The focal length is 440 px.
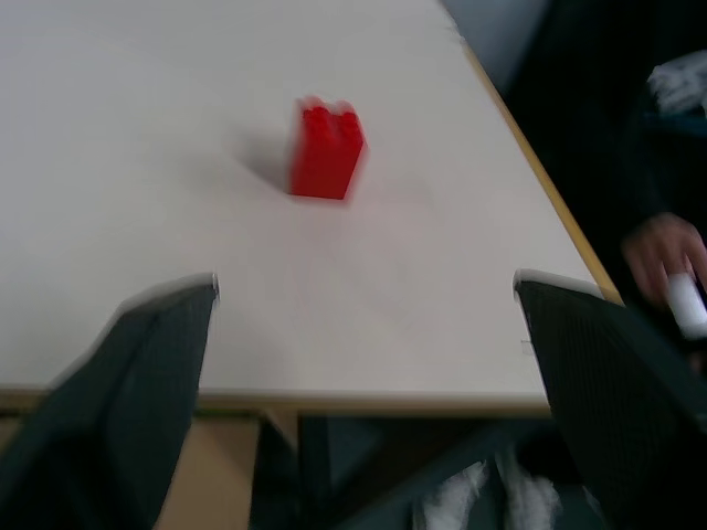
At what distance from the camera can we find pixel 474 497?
84.8 cm

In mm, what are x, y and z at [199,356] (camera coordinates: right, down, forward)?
(-31, 20, 92)

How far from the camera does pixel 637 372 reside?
0.063 meters

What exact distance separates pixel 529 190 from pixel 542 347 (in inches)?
10.04

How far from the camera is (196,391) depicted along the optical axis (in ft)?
0.290

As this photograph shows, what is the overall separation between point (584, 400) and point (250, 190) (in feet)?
0.639

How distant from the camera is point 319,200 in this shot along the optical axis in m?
0.244

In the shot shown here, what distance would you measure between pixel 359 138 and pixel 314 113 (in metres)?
0.027

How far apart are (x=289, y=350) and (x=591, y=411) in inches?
4.42

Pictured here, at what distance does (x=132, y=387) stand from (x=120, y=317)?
18mm

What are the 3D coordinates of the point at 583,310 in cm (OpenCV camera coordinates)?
(4.2, 0.8, 7.6)

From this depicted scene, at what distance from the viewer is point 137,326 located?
2.77 inches

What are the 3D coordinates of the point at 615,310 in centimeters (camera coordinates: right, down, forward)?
(4.5, 0.8, 7.3)

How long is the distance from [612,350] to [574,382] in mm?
13

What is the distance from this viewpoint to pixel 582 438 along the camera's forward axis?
0.075 meters

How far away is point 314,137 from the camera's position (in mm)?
213

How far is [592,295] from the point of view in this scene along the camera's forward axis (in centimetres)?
7.8

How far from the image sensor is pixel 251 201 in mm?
229
